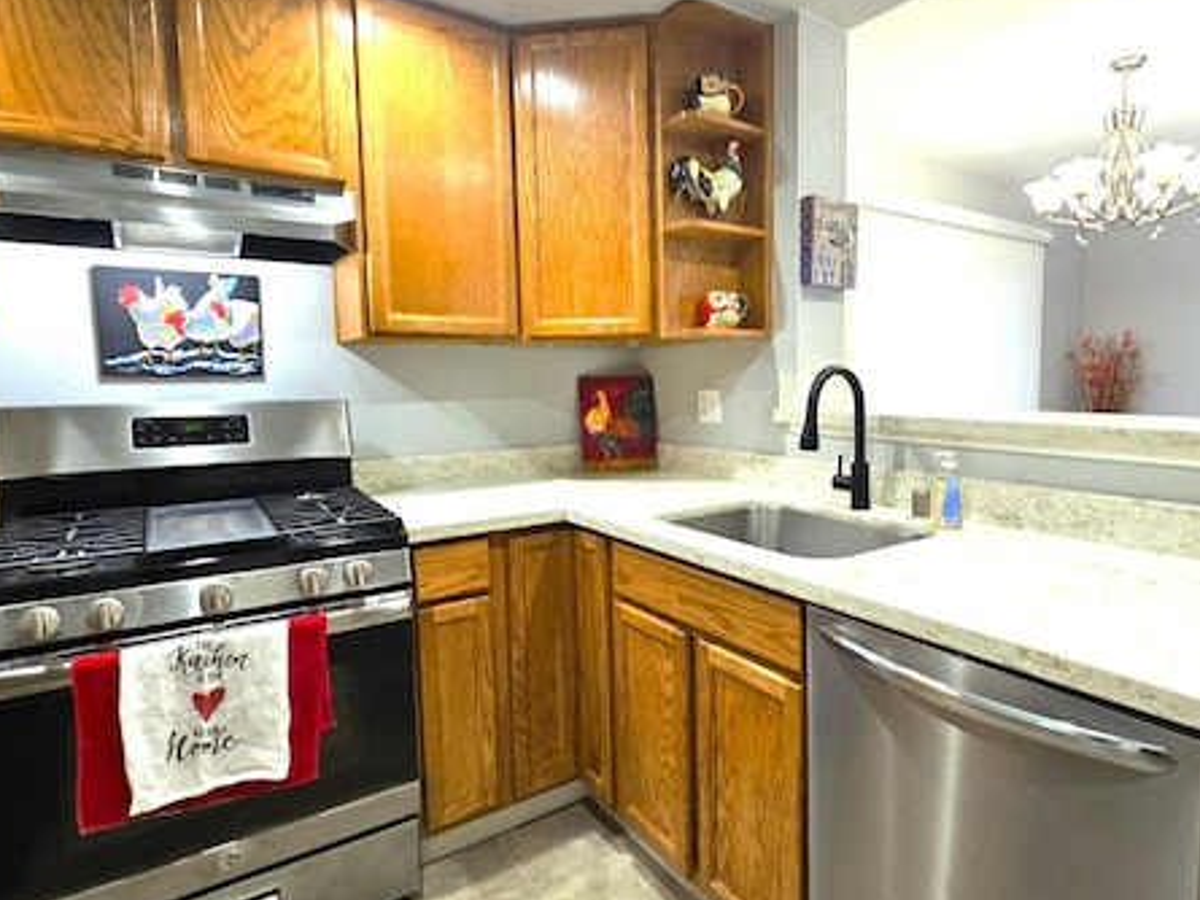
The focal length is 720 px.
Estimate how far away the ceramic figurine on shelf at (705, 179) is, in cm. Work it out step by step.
Edges: (666, 178), (744, 178)
Physical size ≈ 23.3 cm
Size in pixels = 744 - 666 = 78 px
Distance = focal length × physical size / size in pixels = 720 × 23.3 / 78 = 215.1 cm
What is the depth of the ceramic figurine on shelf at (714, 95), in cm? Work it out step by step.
Edges: (690, 96), (747, 97)
Physical size ≈ 16.5 cm
Size in pixels = √((747 - 690)² + (97 - 96)²) = 57 px
Distance = focal length × physical size / size in pixels = 720 × 16.5 / 57 = 208.4 cm
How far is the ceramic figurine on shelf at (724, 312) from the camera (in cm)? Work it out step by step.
Edges: (698, 310), (749, 310)
Physical size ≈ 15.6 cm
Size in pixels = 749 - 698 = 51 px
Distance = focal length × physical size / size in pixels = 720 × 15.6 / 51 = 220.2 cm
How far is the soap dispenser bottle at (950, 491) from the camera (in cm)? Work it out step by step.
Edges: (951, 454), (950, 529)
Physical size ≈ 17.5 cm
Size in pixels = √((951 - 950)² + (529 - 454)²) = 75 px
Distance = focal length × physical size / size in pixels = 720 × 17.5 / 75 = 168.0 cm
